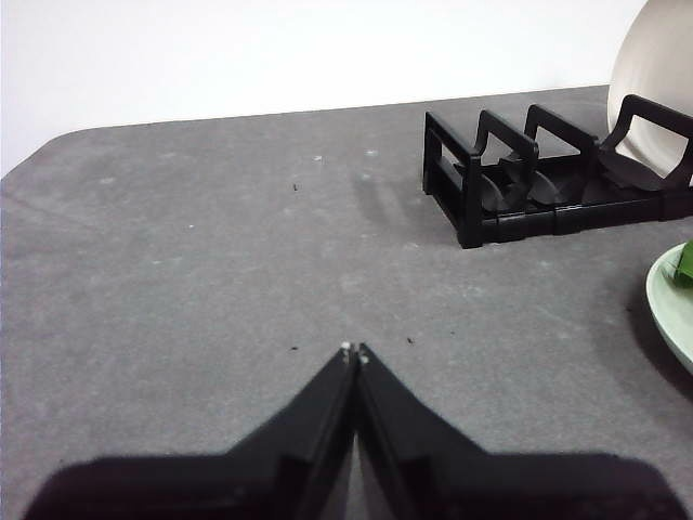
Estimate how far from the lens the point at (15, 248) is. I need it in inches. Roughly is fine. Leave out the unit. 17
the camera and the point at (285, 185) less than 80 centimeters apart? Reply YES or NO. YES.
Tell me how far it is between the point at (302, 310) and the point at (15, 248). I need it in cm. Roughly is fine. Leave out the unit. 27
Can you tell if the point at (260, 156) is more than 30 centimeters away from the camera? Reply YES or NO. YES.
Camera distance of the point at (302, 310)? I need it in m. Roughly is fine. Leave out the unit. 0.33
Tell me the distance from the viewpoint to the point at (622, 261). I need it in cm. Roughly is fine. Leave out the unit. 37
